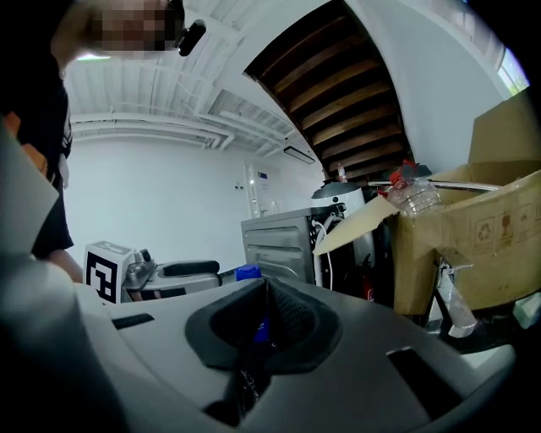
Question: If you measured from the camera, would the spot at (321,208) or the spot at (254,116) be closer?
Answer: spot at (321,208)

Question: The spot at (308,198): how much farther than the spot at (196,134)? Report lengths in m. Round it.
Answer: 2.0

Question: Give the range difference of the spot at (374,188) relative to the spot at (328,111). Report lengths in m. Round it.
Answer: 0.4

Question: What's the z-distance of the spot at (189,131) from the camera? Report lengths in m. Round it.
Answer: 1.5

